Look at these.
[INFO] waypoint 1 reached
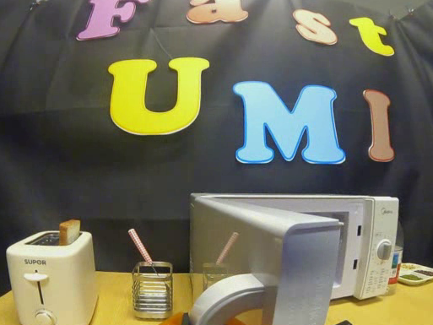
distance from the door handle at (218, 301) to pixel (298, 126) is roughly 790 mm
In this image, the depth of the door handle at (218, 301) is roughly 115 mm.
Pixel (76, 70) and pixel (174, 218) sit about 651 mm from each other.
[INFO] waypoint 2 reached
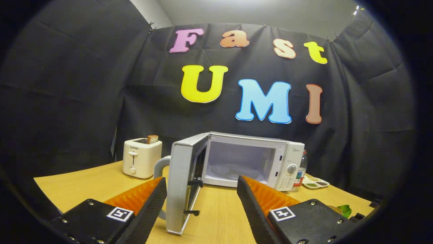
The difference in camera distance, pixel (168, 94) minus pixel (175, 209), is 754 mm.
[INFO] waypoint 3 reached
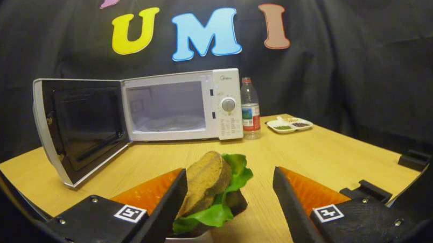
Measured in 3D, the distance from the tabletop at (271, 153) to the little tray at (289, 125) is 238 mm.
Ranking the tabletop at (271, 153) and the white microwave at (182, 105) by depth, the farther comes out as the white microwave.
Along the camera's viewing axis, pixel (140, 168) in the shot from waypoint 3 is 387 mm out.
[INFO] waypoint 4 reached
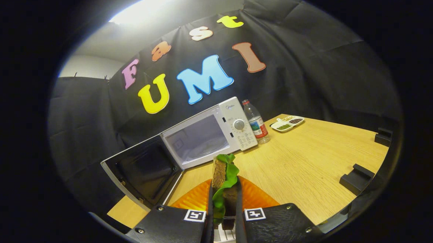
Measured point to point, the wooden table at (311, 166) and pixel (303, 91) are 693 mm apart.
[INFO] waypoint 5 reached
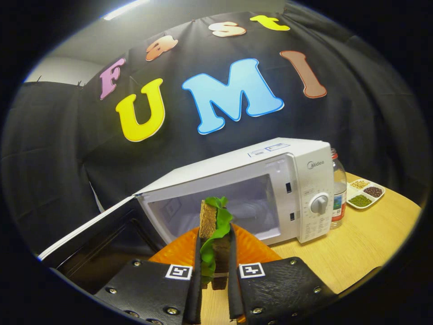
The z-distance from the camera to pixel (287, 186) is 226 mm.
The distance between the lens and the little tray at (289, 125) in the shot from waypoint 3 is 605 mm.
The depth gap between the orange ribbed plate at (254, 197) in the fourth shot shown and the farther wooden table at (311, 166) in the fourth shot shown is 126 mm.
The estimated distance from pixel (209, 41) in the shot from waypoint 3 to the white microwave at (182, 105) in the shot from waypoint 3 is 446 mm.
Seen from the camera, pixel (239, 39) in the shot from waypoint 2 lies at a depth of 967 mm.
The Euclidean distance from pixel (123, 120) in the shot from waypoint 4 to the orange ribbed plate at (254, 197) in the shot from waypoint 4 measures 1268 mm.
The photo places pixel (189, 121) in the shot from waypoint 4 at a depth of 493 mm.
